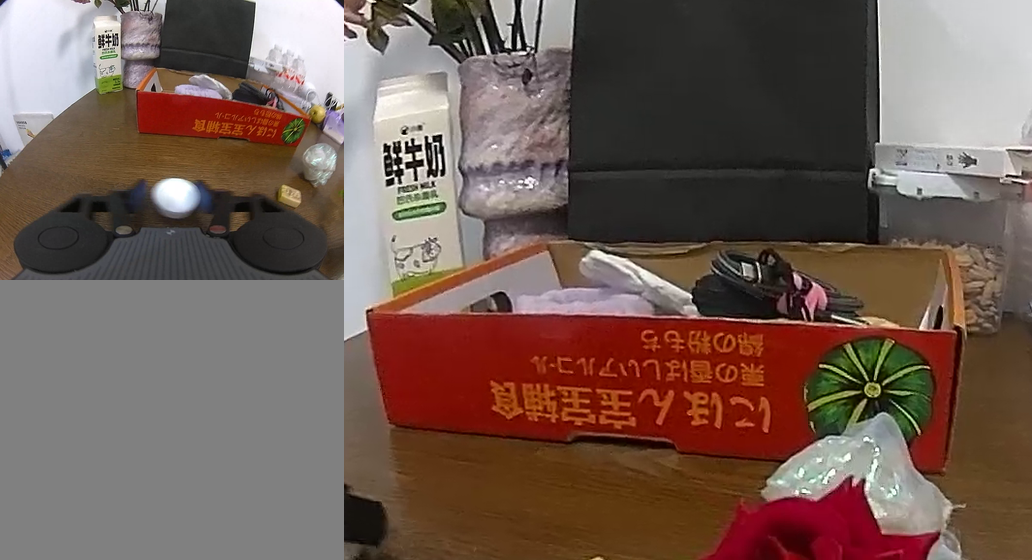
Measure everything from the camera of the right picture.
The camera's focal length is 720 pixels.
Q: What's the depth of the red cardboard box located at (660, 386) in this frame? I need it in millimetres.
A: 344 mm, roughly.
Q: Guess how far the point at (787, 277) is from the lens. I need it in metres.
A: The depth is 0.370 m.
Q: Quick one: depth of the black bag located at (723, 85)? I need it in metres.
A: 0.557 m from the camera.
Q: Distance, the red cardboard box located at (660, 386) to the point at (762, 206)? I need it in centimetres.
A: That's roughly 25.2 cm.
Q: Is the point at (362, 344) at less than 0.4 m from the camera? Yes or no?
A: No.
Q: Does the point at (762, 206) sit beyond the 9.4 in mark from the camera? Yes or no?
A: Yes.
